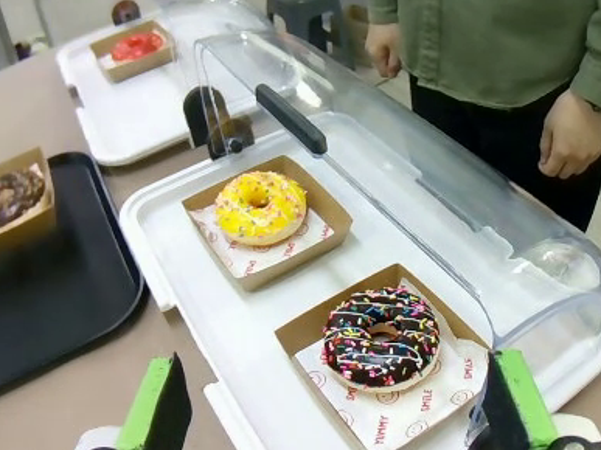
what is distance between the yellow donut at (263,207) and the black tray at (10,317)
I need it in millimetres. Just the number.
306

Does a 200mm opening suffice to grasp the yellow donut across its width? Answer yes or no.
yes

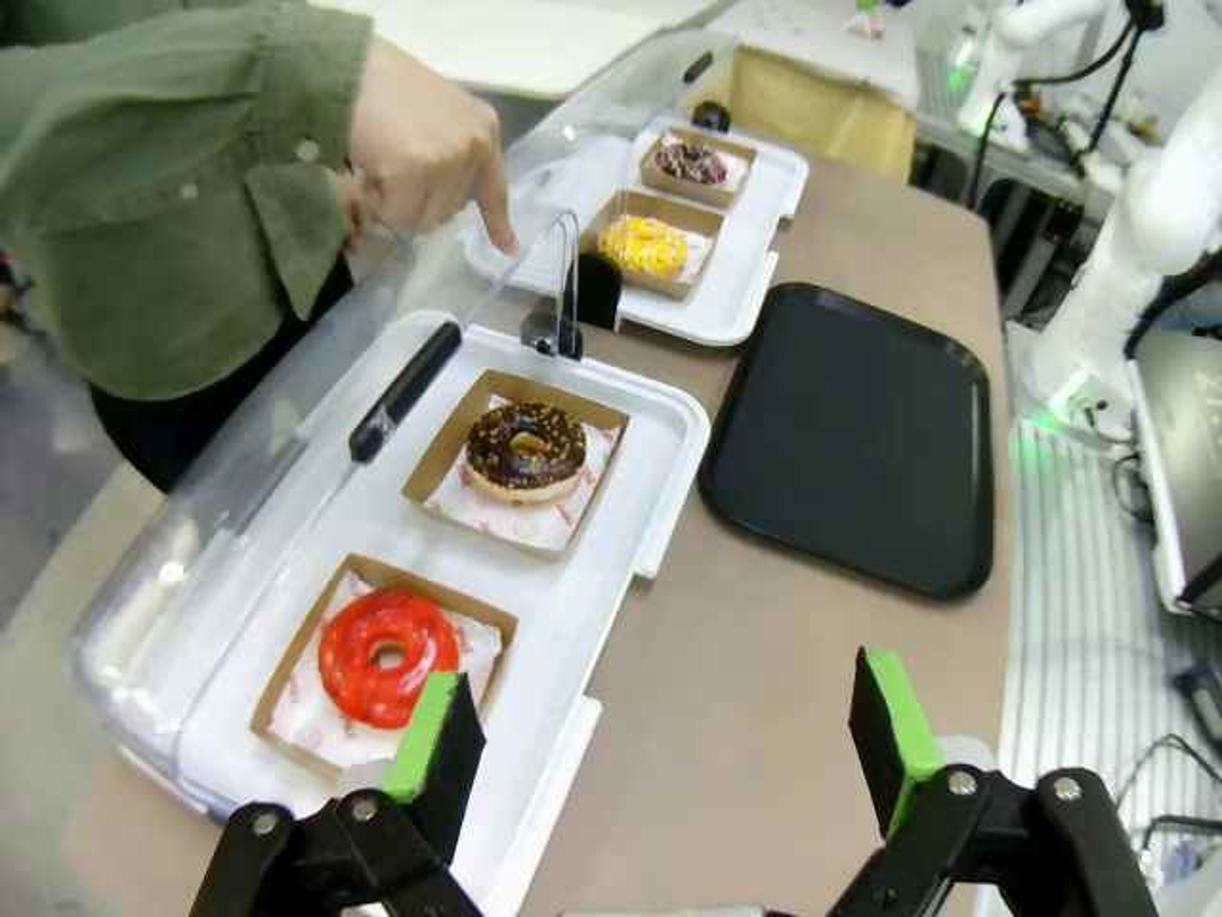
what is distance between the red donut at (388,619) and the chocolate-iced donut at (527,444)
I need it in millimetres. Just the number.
176

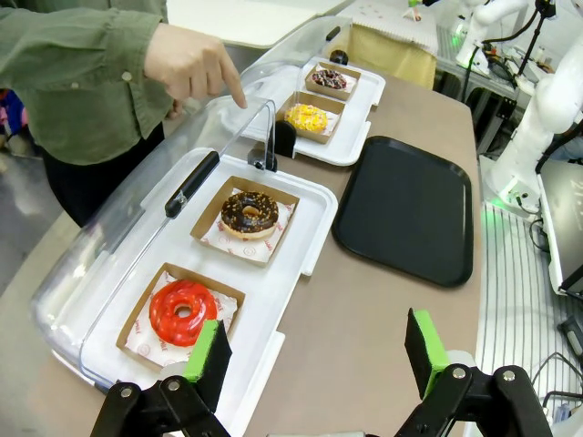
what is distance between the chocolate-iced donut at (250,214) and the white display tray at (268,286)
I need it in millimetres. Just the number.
120

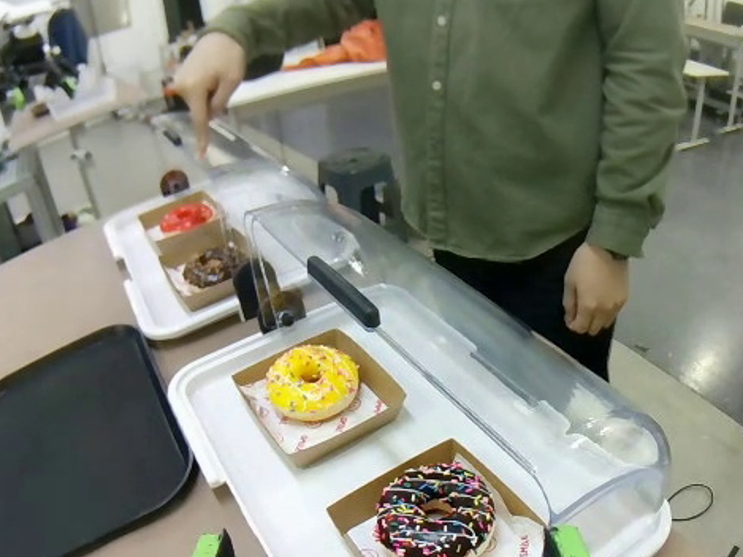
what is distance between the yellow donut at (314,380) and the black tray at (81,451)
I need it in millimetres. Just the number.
278

